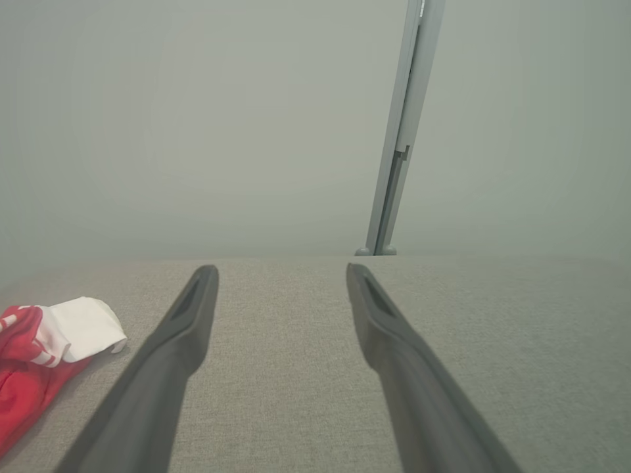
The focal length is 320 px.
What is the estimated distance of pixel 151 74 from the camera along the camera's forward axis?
0.593 meters

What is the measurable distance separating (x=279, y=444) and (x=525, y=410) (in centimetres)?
21.7

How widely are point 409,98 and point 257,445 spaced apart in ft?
2.381

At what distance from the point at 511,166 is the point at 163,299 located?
2.822 feet

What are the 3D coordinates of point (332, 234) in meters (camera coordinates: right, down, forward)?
(0.043, -0.003, 0.835)

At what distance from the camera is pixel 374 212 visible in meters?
0.838

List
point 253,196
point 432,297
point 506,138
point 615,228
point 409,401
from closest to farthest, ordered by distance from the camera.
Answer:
point 409,401
point 432,297
point 253,196
point 506,138
point 615,228

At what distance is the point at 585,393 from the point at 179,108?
73.7 centimetres

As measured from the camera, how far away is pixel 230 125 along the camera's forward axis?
667 millimetres

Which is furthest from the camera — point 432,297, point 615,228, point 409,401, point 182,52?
point 615,228

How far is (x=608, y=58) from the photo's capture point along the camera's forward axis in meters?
0.771

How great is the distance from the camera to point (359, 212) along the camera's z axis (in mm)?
825

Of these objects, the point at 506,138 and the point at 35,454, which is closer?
the point at 35,454

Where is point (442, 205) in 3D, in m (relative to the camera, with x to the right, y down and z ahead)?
(0.324, -0.079, 0.864)

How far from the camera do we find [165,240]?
28.97 inches

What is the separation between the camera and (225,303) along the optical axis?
0.384 metres

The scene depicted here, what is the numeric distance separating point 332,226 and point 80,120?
0.586 metres

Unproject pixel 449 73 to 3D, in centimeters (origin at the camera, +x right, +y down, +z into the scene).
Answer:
(28.5, -34.8, 72.4)

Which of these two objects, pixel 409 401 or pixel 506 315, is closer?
pixel 409 401

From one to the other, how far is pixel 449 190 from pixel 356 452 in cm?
73.7

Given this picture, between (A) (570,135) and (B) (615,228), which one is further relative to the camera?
(B) (615,228)

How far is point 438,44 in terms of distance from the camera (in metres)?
0.693

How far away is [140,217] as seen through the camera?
2.294 feet
